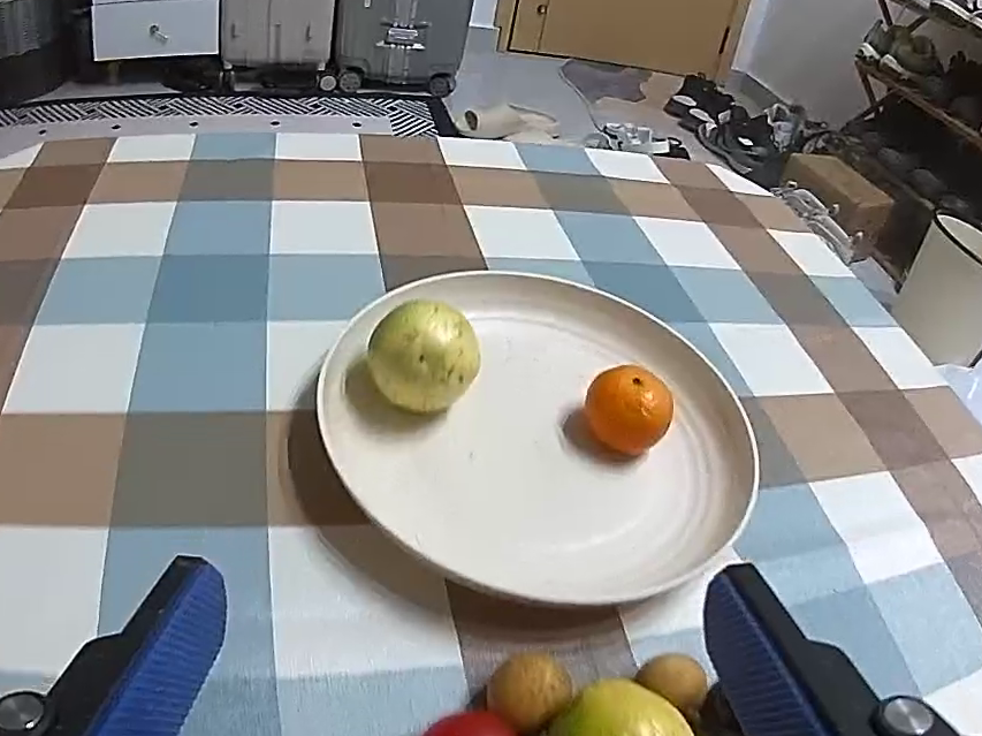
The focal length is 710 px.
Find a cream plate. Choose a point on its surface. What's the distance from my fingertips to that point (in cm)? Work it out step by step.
Where the fingertips would meet: pixel (461, 559), depth: about 13.1 cm
Cream plate: pixel (499, 487), depth: about 29.9 cm
Forward = object depth - fingertip depth = 29.9 - 13.1 = 16.8 cm
Right of the fingertips: about 1.6 cm
Down from the fingertips: about 1.3 cm
Distance = sqrt(forward^2 + right^2 + down^2) = sqrt(16.8^2 + 1.6^2 + 1.3^2) = 16.9 cm
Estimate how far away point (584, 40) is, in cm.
233.0
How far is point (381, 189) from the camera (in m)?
0.48
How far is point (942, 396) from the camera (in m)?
0.42
